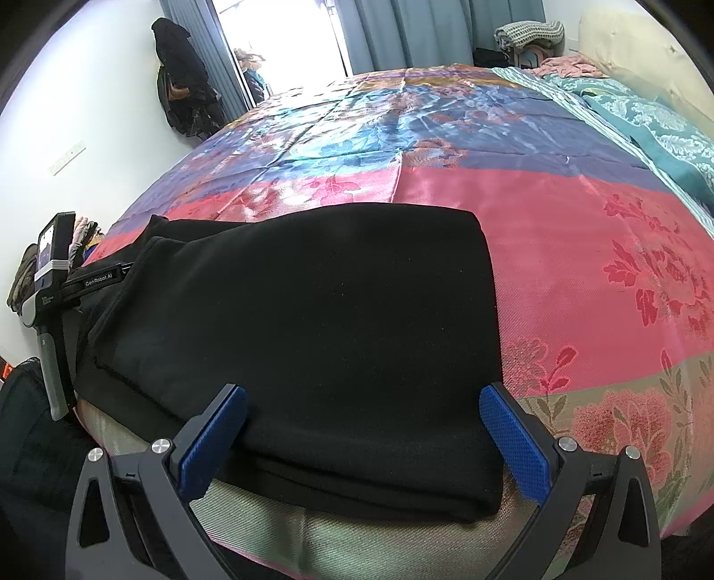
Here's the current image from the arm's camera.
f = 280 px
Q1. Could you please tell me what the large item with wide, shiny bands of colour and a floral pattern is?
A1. A bedspread

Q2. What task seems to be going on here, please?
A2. Folding a black garment

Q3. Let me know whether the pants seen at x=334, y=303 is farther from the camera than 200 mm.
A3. No.

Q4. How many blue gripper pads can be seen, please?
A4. Two

